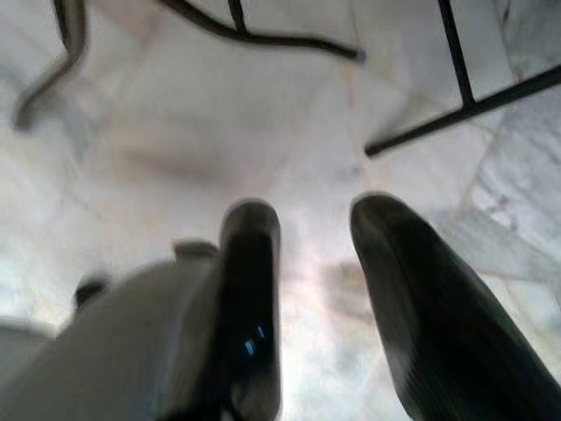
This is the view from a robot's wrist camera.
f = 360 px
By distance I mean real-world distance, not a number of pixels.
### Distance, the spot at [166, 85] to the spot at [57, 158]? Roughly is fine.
Approximately 23 centimeters.

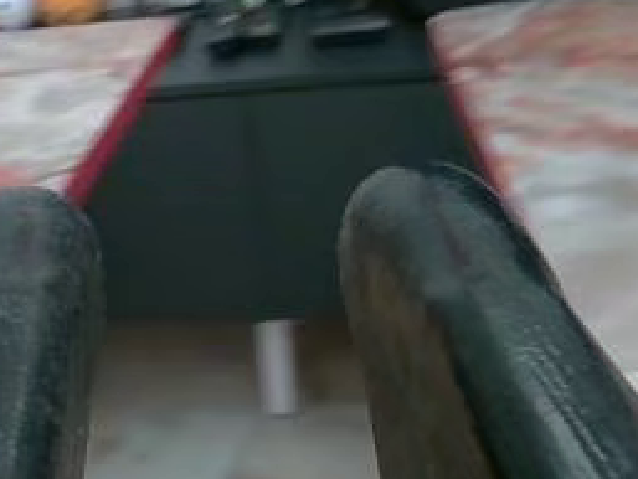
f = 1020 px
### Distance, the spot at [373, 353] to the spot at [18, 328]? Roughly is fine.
Approximately 4 centimeters.

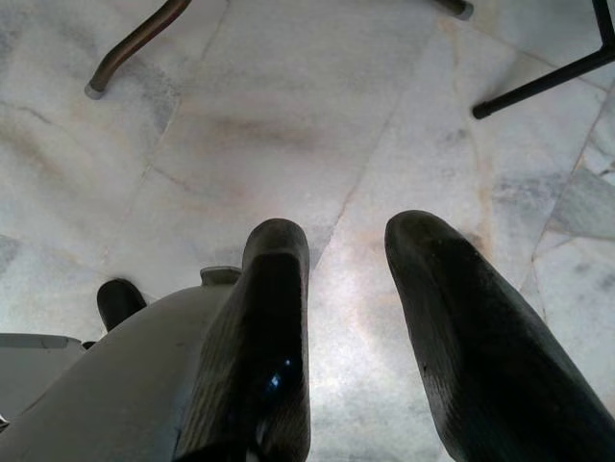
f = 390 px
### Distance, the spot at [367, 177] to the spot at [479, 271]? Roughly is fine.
Approximately 58 centimeters.

